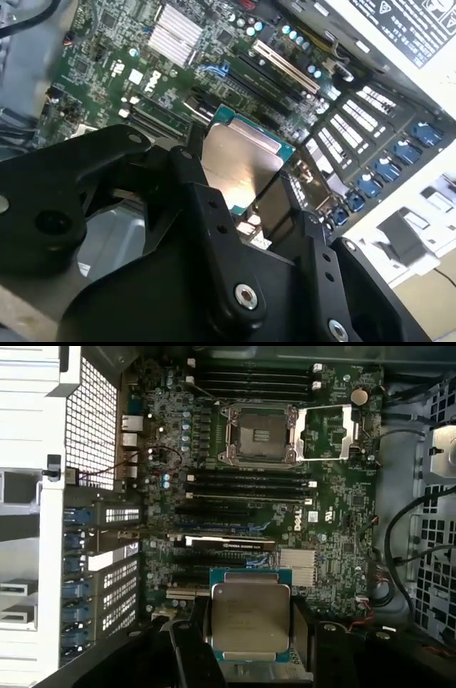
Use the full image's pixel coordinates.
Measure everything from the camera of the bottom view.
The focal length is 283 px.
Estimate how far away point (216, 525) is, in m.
0.347
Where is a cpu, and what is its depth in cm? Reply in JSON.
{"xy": [249, 615], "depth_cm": 15.5}
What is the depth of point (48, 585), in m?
0.203
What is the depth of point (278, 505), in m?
0.346
